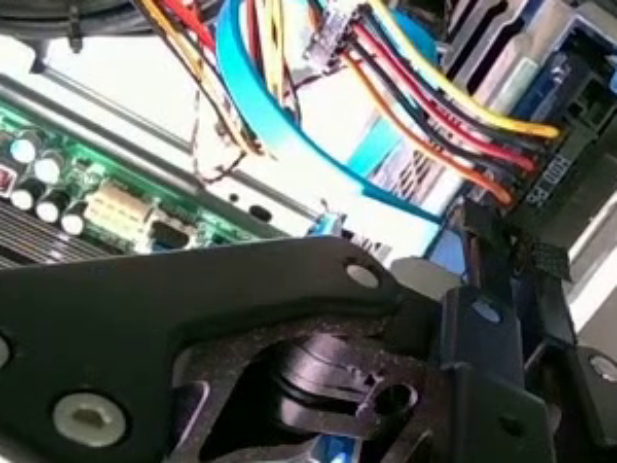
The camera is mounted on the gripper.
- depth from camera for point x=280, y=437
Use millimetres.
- 111 mm
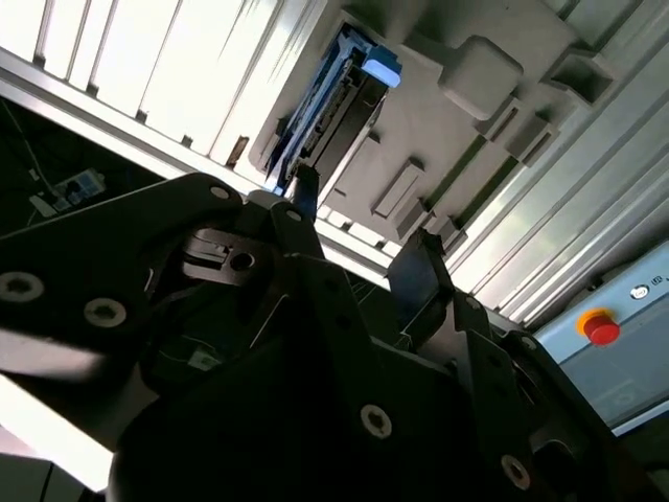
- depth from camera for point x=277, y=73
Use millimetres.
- 322 mm
